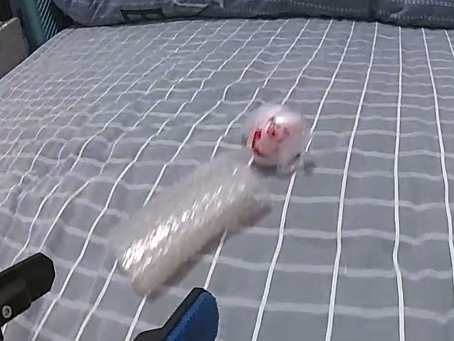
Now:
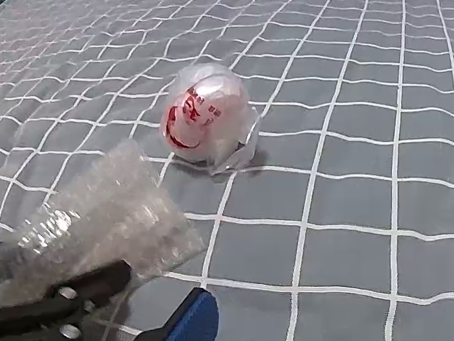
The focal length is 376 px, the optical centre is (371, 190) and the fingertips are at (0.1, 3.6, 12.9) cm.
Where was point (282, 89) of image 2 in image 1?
[318, 124]
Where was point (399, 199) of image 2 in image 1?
[399, 190]
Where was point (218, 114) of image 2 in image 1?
[288, 134]
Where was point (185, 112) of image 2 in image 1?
[268, 133]
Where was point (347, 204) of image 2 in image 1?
[367, 193]
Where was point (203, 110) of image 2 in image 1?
[279, 132]
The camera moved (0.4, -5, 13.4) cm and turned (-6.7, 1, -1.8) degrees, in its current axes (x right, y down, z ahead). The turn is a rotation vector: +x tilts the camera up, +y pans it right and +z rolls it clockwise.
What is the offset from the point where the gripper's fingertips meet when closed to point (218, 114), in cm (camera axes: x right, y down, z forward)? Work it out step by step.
Same point in image 1: (288, 134)
Lens distortion: too large to triangulate
Estimated depth ≈ 19.1 cm
Right of the camera ≈ -8.4 cm
Down from the camera ≈ -4.2 cm
From the fingertips = (right, down, depth) − fingertips = (-8.4, -4.2, 19.1) − (0.1, 3.6, 12.9) = (-8.5, -7.8, 6.2) cm
Between the fingers? no
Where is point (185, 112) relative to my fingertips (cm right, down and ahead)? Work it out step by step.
Same point in image 1: (268, 133)
Lens distortion: too large to triangulate
Estimated depth ≈ 18.3 cm
Right of the camera ≈ -10.1 cm
Down from the camera ≈ -4.2 cm
From the fingertips = (right, down, depth) − fingertips = (-10.1, -4.2, 18.3) − (0.1, 3.6, 12.9) = (-10.2, -7.8, 5.4) cm
Between the fingers? no
